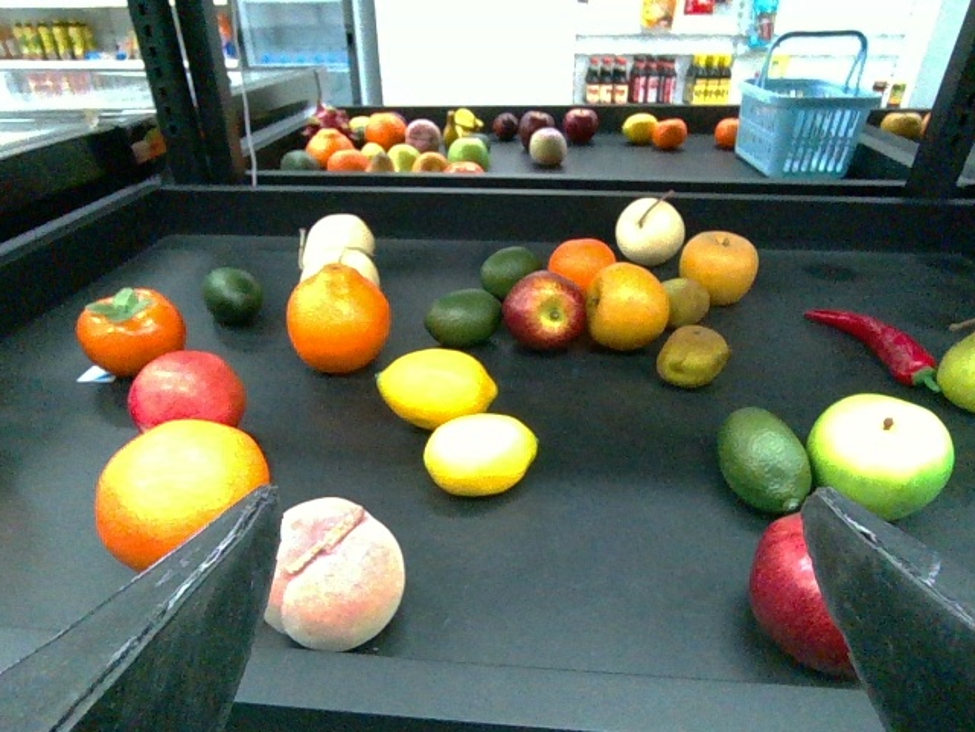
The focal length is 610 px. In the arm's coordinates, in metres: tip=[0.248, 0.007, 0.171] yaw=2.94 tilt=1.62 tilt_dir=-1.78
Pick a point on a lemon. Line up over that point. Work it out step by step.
Lemon: pixel (480, 455)
Where the gripper would land: below the image
Gap right in the image ≈ -0.019 m
Gap up in the image ≈ 0.283 m
Image right, in the arm's axes = (cos(yaw), sin(yaw)) = (cos(2.94), sin(2.94)) = (-0.980, 0.200)
Image up, in the arm's axes = (-sin(yaw), cos(yaw)) = (-0.200, -0.980)
Move = gap right * image right + gap up * image up = -0.019 * (-0.980, 0.200) + 0.283 * (-0.200, -0.980) = (-0.038, -0.281) m
New position = tip + move = (0.248, 0.007) + (-0.038, -0.281) = (0.210, -0.274) m
Distance to move = sqrt((-0.038)^2 + (-0.281)^2) = 0.284 m
Lined up already (within 0.02 m)? 0.284 >= 0.02, so no
